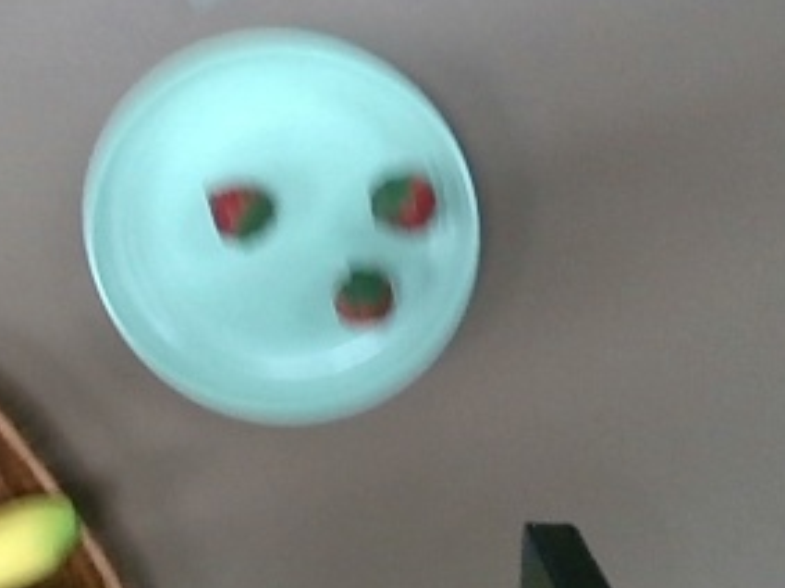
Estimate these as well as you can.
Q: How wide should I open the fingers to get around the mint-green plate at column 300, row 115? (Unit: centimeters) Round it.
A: about 20 cm
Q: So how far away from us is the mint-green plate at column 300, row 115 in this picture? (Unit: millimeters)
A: about 552 mm
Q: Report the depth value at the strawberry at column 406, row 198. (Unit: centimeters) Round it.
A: about 53 cm
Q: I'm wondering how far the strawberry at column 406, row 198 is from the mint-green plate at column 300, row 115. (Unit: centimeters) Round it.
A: about 7 cm
